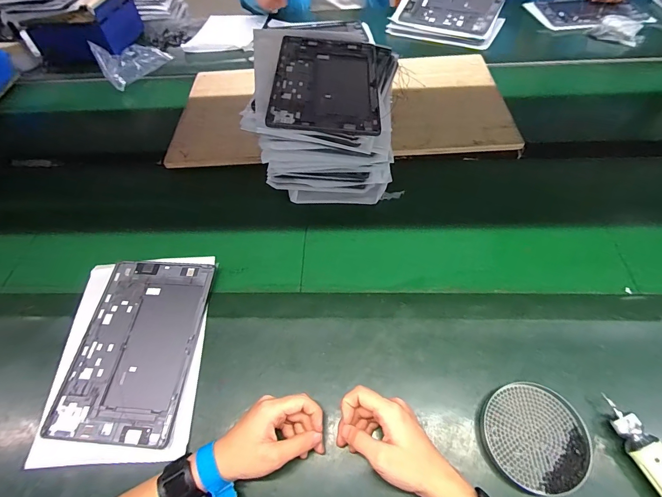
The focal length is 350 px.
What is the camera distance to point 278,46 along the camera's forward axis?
23.98 inches

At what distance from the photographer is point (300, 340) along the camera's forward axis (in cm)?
49.3

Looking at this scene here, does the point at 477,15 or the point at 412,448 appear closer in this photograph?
the point at 412,448

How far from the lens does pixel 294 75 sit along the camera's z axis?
0.57 m

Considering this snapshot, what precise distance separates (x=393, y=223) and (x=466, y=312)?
278 millimetres

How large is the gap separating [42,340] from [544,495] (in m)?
0.69

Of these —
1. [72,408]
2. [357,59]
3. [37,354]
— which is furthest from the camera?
[357,59]

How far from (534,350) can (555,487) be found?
15.5 centimetres

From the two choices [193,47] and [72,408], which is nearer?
[72,408]

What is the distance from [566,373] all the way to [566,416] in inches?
2.34

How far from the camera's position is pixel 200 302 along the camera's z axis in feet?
1.69

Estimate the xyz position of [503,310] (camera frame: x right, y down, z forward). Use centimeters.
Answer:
(24.9, 9.0, 49.8)

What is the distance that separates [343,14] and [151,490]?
4.509ft

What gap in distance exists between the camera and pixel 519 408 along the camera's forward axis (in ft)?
1.38

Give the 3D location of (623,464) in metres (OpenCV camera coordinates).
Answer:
(0.330, 0.243, 0.390)

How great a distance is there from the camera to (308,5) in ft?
3.71

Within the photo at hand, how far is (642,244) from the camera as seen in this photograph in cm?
55.2

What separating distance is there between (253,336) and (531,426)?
0.37m

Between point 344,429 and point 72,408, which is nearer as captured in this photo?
point 344,429

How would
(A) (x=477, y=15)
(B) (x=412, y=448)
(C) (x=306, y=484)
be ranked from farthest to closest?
(A) (x=477, y=15) > (C) (x=306, y=484) > (B) (x=412, y=448)

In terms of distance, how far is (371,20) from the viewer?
4.135ft

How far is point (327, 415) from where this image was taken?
440 millimetres

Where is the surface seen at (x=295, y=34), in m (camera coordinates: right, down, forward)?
(-0.065, -0.396, 0.641)
